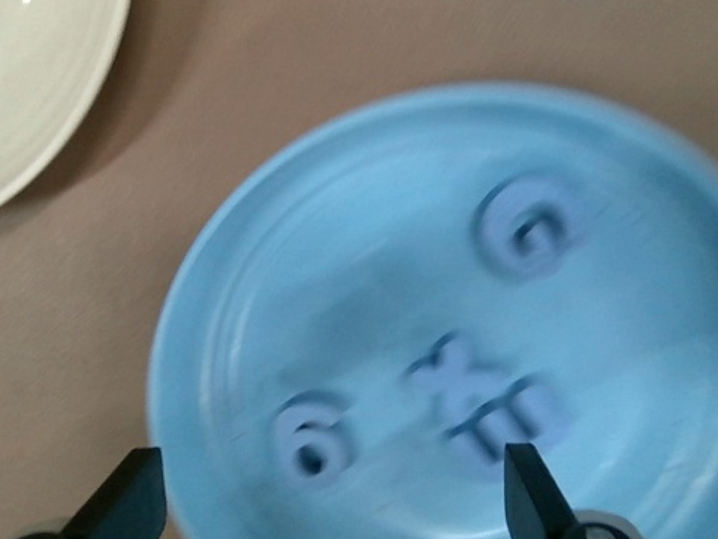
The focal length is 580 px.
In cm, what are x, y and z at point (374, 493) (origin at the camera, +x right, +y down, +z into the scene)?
(0.6, 7.9, 20.8)

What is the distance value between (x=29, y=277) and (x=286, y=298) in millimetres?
92

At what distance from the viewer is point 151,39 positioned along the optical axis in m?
0.181

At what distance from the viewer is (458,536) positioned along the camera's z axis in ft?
0.691

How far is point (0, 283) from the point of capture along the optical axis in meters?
0.204

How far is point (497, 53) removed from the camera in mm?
176

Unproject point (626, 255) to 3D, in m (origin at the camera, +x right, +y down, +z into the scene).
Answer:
(0.085, -0.005, 0.182)

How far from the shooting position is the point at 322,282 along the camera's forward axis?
190mm

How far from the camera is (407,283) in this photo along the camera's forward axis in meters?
0.190

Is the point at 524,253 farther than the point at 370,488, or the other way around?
the point at 370,488

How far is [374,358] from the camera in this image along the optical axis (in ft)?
0.644

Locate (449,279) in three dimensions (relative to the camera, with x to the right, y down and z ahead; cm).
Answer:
(3.0, 0.3, 18.8)

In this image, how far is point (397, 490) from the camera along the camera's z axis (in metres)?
0.207

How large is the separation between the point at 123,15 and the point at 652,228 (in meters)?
0.168

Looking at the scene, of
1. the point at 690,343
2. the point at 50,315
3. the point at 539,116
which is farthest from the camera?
the point at 50,315

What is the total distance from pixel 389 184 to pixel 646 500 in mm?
139

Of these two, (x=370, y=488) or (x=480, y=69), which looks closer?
(x=480, y=69)

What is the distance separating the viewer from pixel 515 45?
175 millimetres

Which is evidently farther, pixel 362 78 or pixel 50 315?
pixel 50 315

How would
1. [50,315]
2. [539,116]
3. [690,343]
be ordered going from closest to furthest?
[539,116]
[690,343]
[50,315]

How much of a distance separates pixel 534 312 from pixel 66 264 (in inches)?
6.28

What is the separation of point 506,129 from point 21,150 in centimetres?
14.4

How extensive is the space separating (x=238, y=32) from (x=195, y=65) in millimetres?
17
